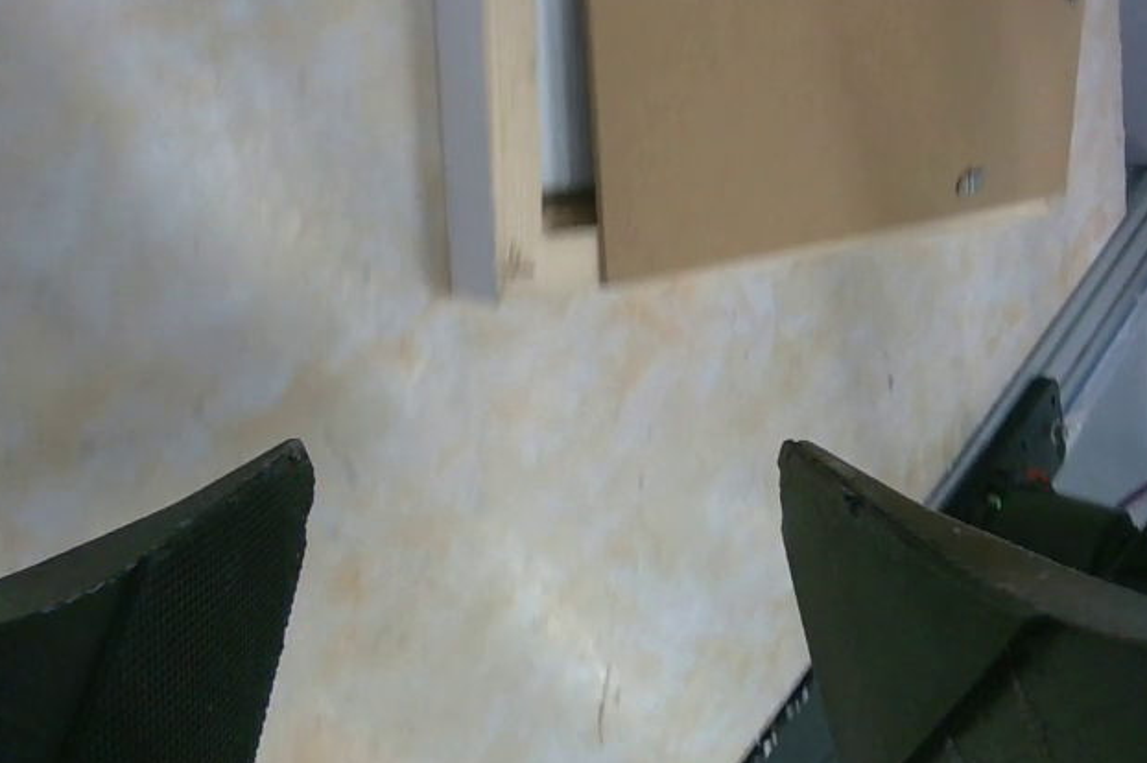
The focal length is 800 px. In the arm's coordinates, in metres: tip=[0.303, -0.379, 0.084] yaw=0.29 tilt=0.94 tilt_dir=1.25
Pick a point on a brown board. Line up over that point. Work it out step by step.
Brown board: at (834, 54)
Where the gripper would land: (382, 406)
Gap right in the image ≈ 0.149 m
Gap up in the image ≈ 0.102 m
Image right, in the arm's axes = (cos(yaw), sin(yaw)) = (cos(0.29), sin(0.29)) = (0.958, 0.286)
Image up, in the arm's axes = (-sin(yaw), cos(yaw)) = (-0.286, 0.958)
Move = gap right × image right + gap up × image up = 0.149 × (0.958, 0.286) + 0.102 × (-0.286, 0.958) = (0.114, 0.140) m
New position = tip + move = (0.303, -0.379) + (0.114, 0.140) = (0.417, -0.239) m
Length of the move = √(0.114² + 0.140²) = 0.181 m
Lined up before moving (within 0.02 m)? 0.181 ≥ 0.02, so no
